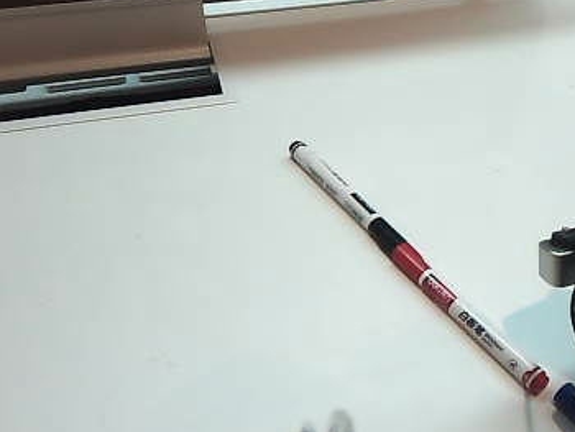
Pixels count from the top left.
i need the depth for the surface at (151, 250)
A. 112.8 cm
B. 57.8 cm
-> B
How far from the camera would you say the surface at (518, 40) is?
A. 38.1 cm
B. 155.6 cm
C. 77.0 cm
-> C
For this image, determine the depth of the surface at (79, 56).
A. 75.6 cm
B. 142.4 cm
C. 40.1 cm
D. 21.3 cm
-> A
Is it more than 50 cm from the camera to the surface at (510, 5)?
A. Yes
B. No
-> A
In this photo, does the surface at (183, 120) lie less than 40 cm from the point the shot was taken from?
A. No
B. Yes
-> A
